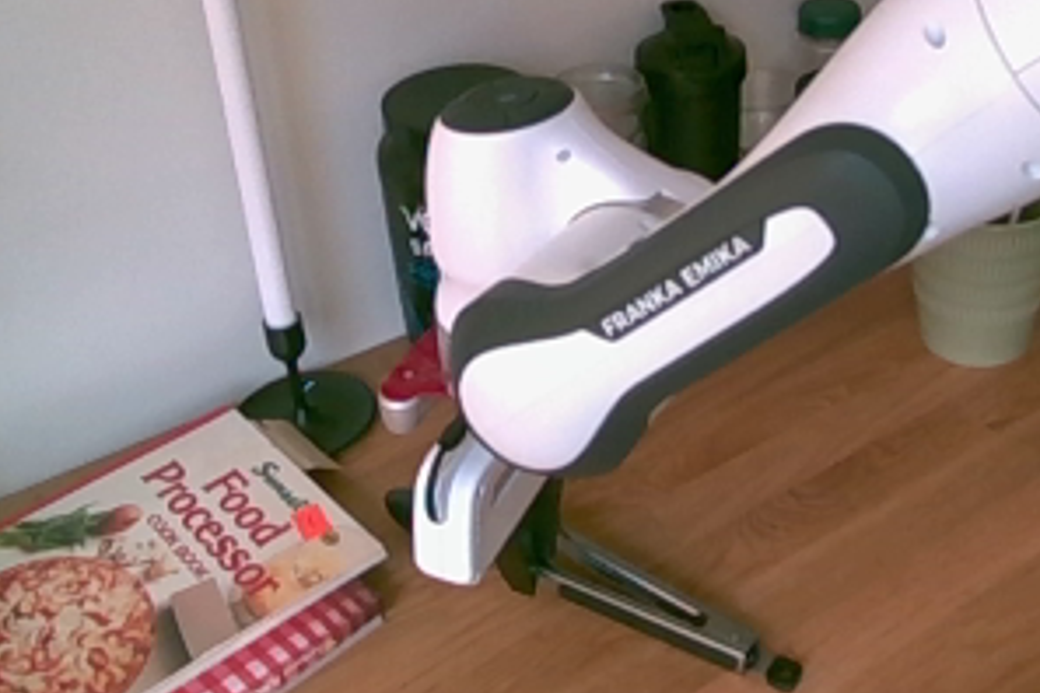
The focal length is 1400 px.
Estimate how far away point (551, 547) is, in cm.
89.5
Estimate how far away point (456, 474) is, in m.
0.735
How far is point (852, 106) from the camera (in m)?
0.530
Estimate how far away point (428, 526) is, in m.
0.746
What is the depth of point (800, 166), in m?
0.528
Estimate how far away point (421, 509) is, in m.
0.743
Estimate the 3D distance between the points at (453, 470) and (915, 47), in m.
0.360
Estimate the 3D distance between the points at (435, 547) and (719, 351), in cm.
26.5
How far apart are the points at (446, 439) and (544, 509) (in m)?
0.168
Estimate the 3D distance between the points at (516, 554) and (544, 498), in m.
0.042
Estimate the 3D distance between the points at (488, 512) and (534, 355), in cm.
19.1
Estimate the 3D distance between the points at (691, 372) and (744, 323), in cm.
3.8
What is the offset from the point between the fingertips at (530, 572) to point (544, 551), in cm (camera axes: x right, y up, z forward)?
0.9, 1.3, 0.4
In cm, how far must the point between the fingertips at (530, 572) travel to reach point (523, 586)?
2.7
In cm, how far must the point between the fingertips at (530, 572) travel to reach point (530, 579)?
3.1
